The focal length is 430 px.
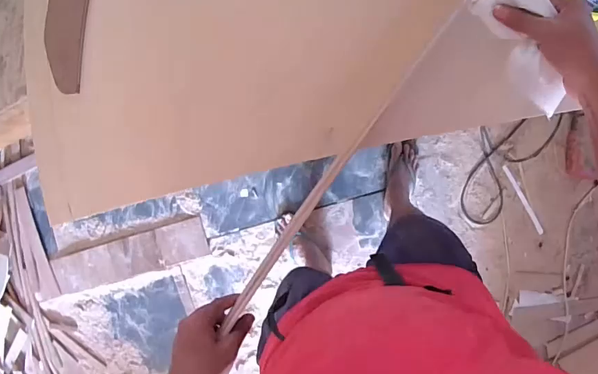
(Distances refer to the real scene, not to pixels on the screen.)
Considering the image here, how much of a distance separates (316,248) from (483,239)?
59.7 cm

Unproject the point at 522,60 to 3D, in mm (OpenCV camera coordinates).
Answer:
(222, -133, 375)

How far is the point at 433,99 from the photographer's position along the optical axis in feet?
1.62

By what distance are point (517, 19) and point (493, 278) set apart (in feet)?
4.23

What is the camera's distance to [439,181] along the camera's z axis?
1395mm

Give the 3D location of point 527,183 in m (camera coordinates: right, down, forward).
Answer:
(0.828, -0.018, 1.394)

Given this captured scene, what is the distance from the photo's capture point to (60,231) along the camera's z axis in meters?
1.48

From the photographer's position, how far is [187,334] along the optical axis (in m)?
0.48

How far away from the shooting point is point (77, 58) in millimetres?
510

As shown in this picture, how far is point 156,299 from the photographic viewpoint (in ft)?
4.82

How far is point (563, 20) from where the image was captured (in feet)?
1.11

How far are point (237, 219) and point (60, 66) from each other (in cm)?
96.5

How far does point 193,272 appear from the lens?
1.45 metres

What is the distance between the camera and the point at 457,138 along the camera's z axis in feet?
4.55

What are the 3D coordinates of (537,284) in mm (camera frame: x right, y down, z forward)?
(906, 379, 1421)
